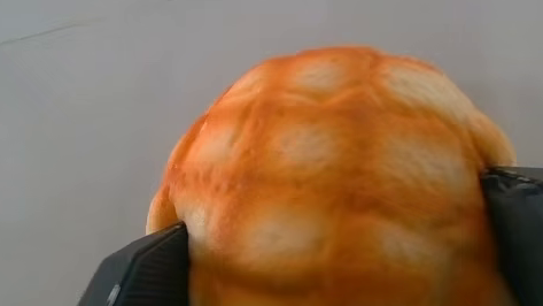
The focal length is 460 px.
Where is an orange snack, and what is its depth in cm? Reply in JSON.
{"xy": [350, 297], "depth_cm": 7.2}
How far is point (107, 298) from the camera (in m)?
0.07
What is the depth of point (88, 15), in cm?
22.1
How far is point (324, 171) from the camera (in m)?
0.08
